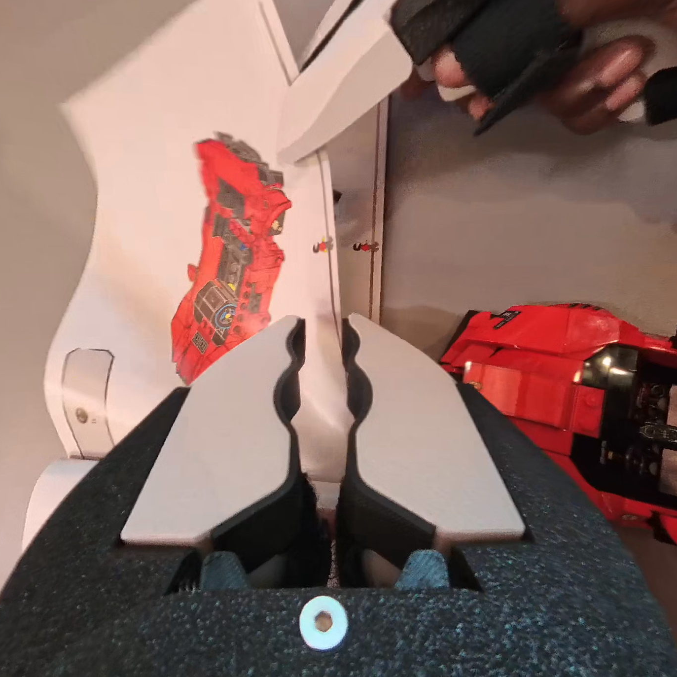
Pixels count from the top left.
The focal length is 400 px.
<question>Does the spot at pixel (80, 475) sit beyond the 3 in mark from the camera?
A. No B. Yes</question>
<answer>B.</answer>
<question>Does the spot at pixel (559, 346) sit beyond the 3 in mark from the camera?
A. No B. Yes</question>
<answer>B.</answer>
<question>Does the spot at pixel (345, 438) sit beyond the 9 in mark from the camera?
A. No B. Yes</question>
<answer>A.</answer>
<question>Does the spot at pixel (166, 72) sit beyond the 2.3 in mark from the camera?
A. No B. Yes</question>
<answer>B.</answer>
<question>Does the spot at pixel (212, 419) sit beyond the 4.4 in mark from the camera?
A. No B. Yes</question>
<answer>A.</answer>
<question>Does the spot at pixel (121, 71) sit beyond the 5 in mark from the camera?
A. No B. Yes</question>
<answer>B.</answer>
